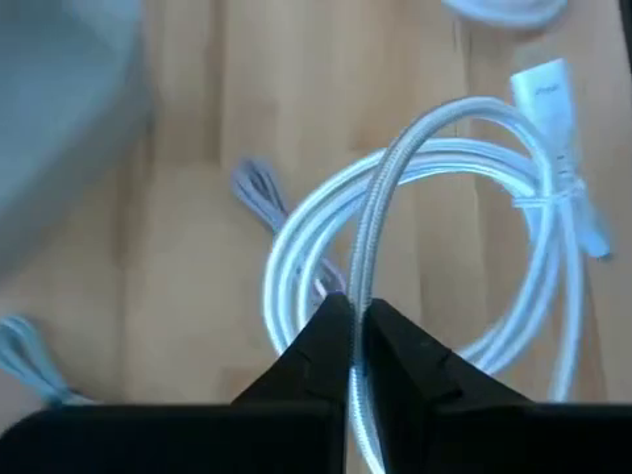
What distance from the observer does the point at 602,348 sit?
286 millimetres

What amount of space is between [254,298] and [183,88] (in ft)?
0.49

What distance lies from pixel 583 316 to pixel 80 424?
327 mm

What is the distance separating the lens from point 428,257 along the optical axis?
11.23 inches

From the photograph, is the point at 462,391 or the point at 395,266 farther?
the point at 395,266

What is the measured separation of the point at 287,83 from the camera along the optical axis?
30.1 centimetres

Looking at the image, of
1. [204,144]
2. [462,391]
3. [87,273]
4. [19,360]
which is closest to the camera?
[462,391]

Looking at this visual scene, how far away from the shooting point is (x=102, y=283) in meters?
0.26

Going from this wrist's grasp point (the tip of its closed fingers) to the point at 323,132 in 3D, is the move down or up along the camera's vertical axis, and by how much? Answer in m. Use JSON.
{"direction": "up", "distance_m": 0.093}

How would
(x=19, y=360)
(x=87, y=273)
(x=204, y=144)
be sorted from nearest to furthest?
(x=19, y=360) < (x=87, y=273) < (x=204, y=144)

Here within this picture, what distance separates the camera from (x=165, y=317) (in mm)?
258

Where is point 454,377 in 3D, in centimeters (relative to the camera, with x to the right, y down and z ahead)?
(2.1, 2.2, 6.5)

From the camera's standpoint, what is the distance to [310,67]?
0.30 meters

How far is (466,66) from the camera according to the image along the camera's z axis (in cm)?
32.1

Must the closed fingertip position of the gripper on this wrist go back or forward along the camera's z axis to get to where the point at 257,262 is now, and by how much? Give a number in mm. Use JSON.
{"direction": "forward", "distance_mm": 162}

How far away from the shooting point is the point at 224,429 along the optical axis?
3.5 cm

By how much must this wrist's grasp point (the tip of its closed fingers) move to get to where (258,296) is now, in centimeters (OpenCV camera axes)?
(-4.7, 1.7, 15.8)

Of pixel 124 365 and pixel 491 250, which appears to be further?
pixel 491 250

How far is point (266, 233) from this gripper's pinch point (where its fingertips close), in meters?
0.17

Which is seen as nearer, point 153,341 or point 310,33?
point 153,341

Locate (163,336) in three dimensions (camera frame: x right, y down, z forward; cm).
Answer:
(-9.1, 6.0, 25.5)

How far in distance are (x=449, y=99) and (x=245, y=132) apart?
15.0cm

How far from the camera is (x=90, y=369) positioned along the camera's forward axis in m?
0.25

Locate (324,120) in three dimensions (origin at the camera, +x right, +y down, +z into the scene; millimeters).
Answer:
(6, -81, 298)

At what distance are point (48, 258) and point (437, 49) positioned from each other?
305 millimetres

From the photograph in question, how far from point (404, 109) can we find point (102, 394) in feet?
0.88

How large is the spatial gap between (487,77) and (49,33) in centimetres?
31.2
